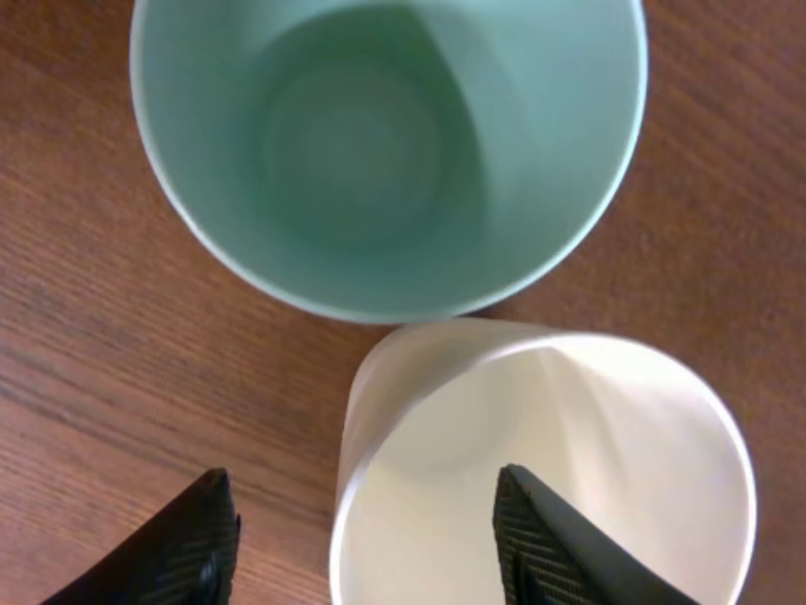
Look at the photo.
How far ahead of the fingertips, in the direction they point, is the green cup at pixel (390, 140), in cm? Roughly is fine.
The green cup at pixel (390, 140): 10 cm.
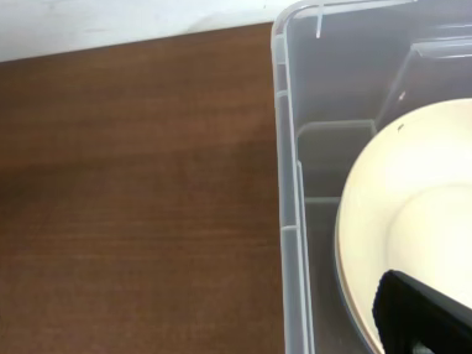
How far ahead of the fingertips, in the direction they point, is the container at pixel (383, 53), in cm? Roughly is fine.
The container at pixel (383, 53): 21 cm.
